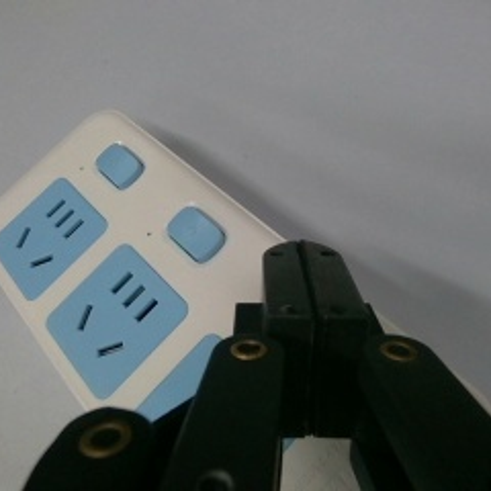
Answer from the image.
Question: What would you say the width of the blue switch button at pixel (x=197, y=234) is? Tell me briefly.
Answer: Maybe 1.2 cm.

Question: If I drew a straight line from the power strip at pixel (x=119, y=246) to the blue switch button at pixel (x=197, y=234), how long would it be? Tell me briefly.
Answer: Close to 2.6 cm.

